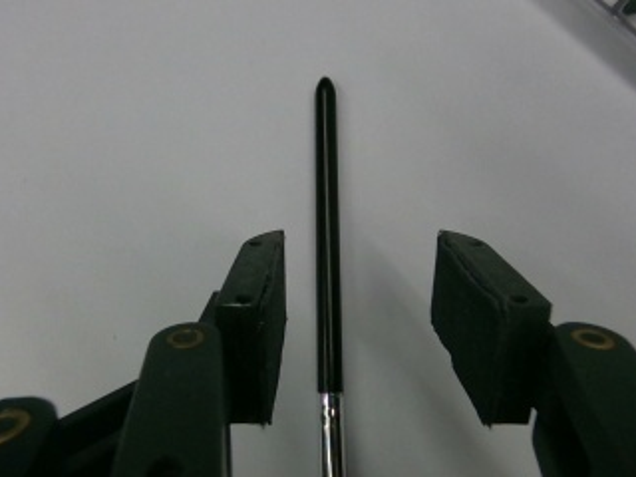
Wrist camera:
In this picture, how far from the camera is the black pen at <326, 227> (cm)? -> 13.6 cm
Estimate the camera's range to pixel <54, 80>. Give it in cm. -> 15.2 cm
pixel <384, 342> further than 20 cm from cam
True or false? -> False
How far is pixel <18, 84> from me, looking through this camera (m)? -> 0.152 m
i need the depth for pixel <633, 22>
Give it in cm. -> 15.3 cm
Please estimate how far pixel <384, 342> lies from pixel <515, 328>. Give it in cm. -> 6.4 cm
